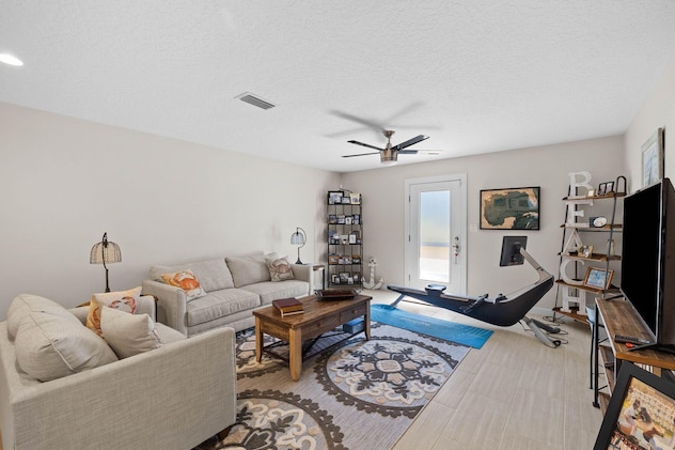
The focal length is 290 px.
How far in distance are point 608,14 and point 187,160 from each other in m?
4.37

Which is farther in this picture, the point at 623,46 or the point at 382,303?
the point at 382,303

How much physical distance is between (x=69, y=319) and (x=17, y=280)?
171 centimetres

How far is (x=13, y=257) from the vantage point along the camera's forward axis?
2.81m

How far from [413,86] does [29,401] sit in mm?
2918

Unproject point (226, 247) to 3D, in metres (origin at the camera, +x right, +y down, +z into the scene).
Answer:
(-1.72, 0.35, 4.58)

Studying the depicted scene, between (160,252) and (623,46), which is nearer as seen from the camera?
(623,46)

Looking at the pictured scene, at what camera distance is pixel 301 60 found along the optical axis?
2.03m

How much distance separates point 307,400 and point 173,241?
283 centimetres

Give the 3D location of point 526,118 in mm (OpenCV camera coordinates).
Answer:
(2020, -1145, 3153)

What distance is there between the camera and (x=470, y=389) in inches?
96.8

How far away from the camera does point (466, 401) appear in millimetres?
2303

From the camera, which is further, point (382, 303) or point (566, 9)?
point (382, 303)

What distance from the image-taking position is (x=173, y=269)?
12.0ft

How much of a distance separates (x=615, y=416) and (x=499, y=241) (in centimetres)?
398

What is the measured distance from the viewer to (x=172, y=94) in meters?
2.58

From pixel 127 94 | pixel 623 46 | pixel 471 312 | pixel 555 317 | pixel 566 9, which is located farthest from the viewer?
pixel 555 317

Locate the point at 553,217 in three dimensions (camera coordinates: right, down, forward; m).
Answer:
(3.12, -0.11, 4.25)

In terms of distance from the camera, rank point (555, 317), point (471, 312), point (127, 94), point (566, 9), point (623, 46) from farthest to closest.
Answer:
point (555, 317)
point (471, 312)
point (127, 94)
point (623, 46)
point (566, 9)

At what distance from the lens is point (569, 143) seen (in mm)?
4114

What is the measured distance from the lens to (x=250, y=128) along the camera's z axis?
11.6 ft

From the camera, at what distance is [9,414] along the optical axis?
1324 mm

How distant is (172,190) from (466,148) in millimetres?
4228
